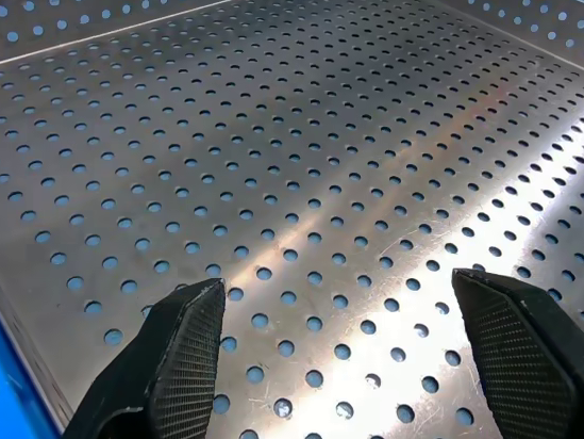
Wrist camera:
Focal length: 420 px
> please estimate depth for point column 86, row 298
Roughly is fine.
18 cm.
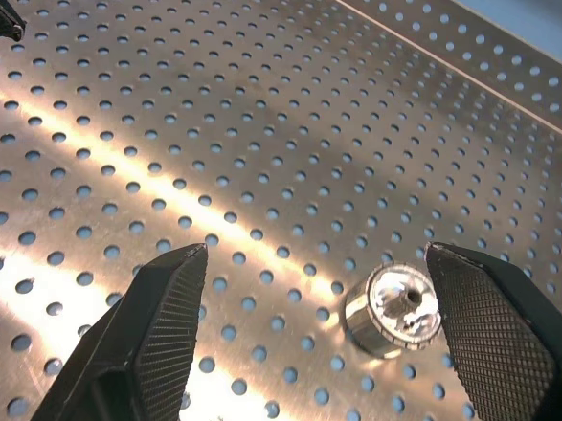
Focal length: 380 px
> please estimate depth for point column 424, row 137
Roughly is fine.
33 cm.
